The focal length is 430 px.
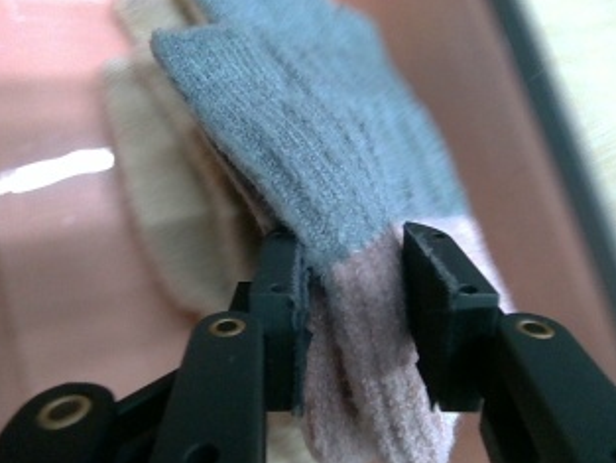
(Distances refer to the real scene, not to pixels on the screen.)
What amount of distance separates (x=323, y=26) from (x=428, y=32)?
0.210 ft

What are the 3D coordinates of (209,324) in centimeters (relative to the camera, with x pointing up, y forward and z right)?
(-1.5, 7.0, -1.6)

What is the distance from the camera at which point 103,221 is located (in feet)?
0.525

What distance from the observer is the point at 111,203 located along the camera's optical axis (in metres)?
0.163

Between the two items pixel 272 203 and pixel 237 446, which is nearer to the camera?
pixel 237 446

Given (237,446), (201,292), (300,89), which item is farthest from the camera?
(201,292)

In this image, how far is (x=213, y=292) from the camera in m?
0.171

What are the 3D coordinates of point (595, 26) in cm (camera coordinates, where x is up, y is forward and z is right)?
(19.3, 39.3, 27.0)

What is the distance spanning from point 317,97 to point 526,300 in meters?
0.126

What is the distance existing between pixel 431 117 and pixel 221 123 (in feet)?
0.436

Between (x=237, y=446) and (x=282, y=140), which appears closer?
(x=237, y=446)

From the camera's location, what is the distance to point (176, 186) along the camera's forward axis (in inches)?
6.88

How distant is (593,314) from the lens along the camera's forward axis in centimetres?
15.5

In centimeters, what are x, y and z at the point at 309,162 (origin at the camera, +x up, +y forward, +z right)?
(1.6, 9.9, 0.1)

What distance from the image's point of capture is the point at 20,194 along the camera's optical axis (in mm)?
150

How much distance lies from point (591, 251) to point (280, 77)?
127 mm

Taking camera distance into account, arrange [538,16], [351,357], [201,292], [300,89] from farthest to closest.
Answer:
1. [538,16]
2. [201,292]
3. [300,89]
4. [351,357]

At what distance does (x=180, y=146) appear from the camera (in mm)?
179

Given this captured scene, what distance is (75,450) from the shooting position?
0.048 meters

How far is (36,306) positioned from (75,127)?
0.221ft

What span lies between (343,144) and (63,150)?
0.112 meters

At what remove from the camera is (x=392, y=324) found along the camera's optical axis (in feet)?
0.316

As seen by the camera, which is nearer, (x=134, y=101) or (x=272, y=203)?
(x=272, y=203)
